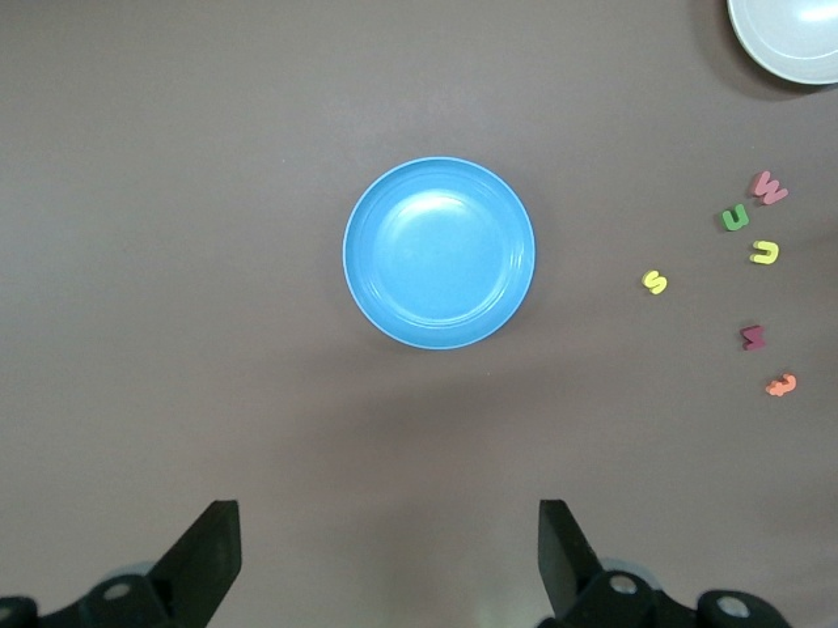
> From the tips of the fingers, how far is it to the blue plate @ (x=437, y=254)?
I estimate 0.399 m.
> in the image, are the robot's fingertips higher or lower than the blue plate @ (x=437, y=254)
In the image, the robot's fingertips appear lower than the blue plate @ (x=437, y=254).
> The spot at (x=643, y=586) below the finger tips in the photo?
Yes.
